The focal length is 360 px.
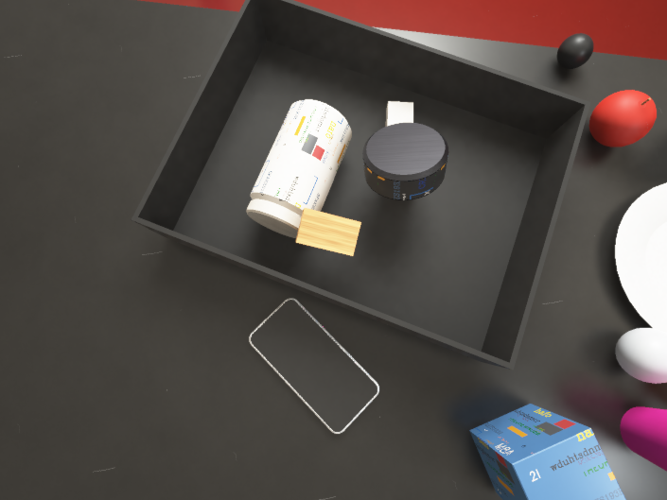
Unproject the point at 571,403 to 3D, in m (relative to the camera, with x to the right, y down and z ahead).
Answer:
(0.268, 0.173, 0.391)

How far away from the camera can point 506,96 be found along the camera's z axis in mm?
417

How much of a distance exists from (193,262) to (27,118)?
0.964 feet

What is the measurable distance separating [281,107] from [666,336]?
505 millimetres

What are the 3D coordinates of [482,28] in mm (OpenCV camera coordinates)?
(587, -875, 1424)

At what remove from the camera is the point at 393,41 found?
407mm

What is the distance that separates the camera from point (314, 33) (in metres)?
0.443

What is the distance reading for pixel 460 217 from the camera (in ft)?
1.425

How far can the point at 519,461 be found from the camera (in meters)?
0.290

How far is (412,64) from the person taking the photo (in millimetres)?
428

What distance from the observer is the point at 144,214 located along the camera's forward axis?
1.216ft

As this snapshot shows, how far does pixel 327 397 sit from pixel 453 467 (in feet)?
0.513

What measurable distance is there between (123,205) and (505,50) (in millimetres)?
539

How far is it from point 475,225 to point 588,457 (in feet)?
0.828

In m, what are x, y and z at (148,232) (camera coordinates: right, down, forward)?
(-0.225, -0.021, 0.437)

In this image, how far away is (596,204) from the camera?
0.439 metres

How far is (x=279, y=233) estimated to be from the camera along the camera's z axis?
43.2cm

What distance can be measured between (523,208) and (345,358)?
283 millimetres
